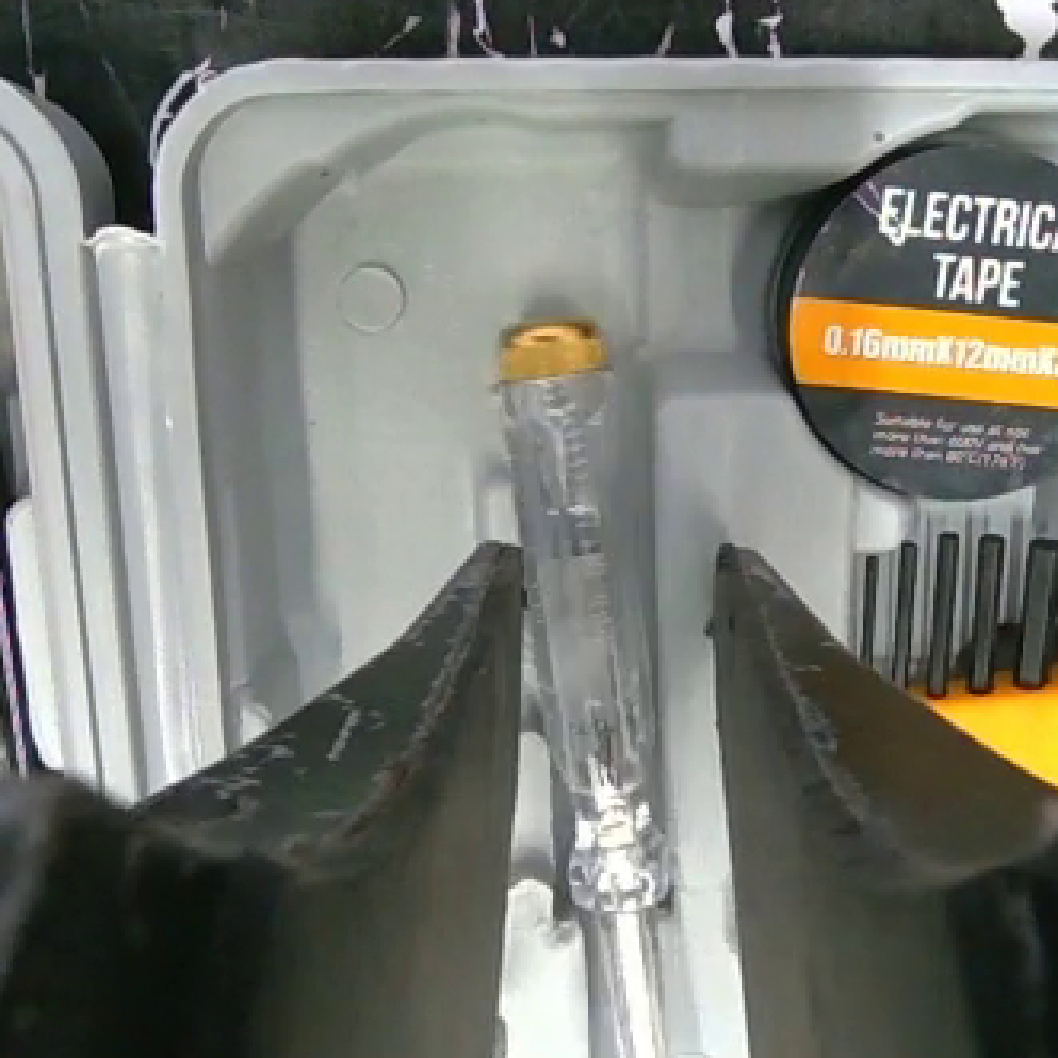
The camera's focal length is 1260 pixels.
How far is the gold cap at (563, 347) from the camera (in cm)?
15.9
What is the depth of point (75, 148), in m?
0.140
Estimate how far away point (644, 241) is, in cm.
15.6
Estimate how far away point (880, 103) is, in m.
0.138
